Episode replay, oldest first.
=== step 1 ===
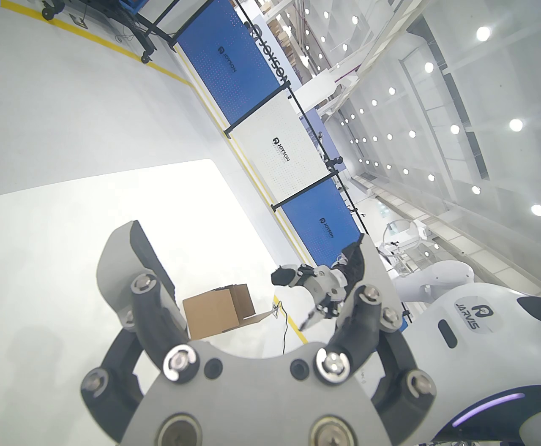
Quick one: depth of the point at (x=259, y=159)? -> Close to 10.7ft.
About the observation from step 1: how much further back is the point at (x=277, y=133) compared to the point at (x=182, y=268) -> It's 8.4ft farther away.
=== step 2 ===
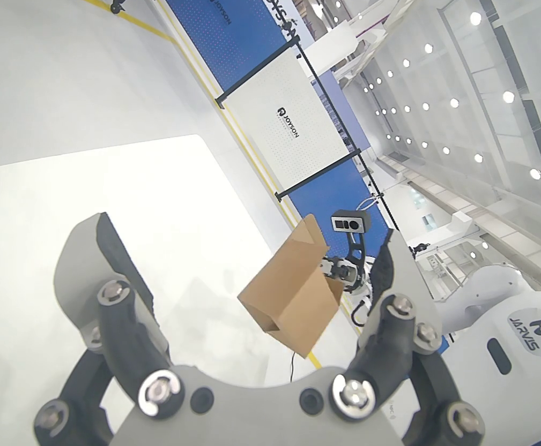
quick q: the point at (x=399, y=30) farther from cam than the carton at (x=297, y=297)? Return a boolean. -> true
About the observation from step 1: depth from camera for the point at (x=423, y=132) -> About 15.5ft from the camera.
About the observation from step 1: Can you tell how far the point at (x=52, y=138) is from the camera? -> Close to 3.0ft.
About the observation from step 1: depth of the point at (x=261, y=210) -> Its depth is about 9.9ft.
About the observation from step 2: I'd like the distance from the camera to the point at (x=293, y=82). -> Somewhere near 9.5ft.
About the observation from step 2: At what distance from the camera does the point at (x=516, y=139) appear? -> Estimated at 14.4ft.
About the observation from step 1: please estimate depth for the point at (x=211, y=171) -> The point at (x=211, y=171) sits about 2.6ft away.
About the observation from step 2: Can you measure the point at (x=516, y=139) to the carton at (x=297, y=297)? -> 20.3ft or so.
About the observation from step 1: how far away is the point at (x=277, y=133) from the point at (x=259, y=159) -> My estimate is 1.6ft.
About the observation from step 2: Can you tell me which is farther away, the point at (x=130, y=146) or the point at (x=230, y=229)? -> The point at (x=230, y=229) lies farther out.
